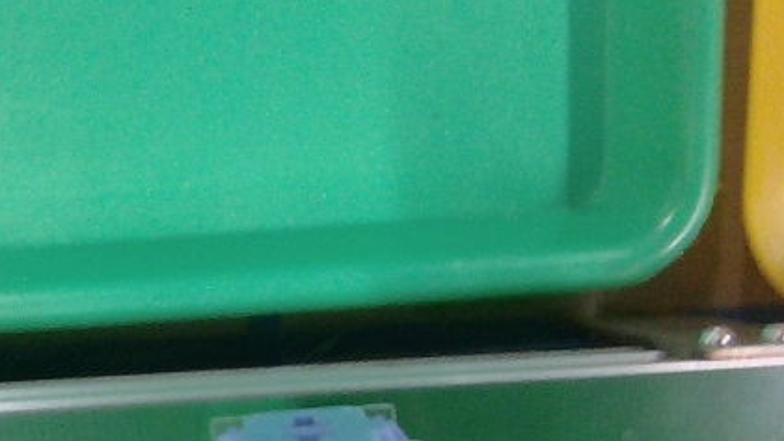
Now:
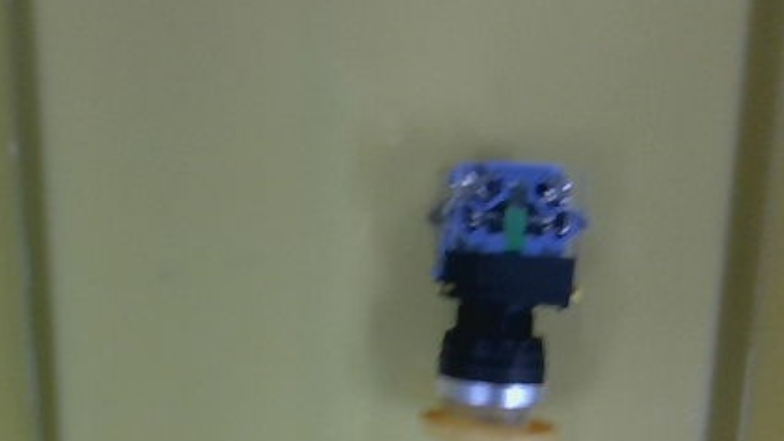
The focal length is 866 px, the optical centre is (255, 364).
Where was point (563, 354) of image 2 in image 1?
out of view
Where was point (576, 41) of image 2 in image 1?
out of view
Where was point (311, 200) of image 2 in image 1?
out of view
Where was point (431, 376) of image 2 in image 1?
out of view
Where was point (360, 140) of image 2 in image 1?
out of view
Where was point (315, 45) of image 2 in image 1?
out of view
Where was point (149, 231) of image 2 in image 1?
out of view
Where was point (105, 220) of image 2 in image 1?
out of view
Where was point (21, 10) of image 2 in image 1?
out of view
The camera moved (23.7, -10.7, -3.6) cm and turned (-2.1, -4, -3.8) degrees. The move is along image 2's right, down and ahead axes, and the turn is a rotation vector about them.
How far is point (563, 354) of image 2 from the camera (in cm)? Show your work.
In image 1: out of view, so can't triangulate
Depth ≈ 25.5 cm
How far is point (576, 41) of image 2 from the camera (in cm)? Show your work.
In image 1: out of view, so can't triangulate
Depth ≈ 23.6 cm
